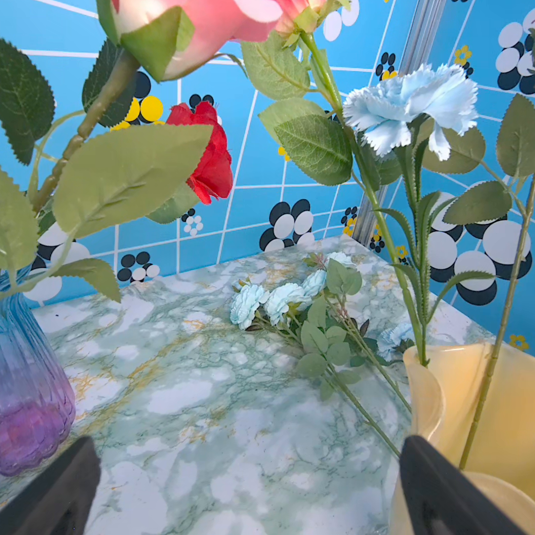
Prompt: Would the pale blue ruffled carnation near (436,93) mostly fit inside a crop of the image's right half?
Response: Yes.

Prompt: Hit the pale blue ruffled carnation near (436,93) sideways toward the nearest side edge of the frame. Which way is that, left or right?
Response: Right.

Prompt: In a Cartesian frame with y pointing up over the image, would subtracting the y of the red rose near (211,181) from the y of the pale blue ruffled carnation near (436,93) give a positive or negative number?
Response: Positive.

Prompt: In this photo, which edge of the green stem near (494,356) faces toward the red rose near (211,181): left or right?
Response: Left.

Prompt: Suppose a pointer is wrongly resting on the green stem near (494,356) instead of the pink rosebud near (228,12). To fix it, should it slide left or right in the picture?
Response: Left.

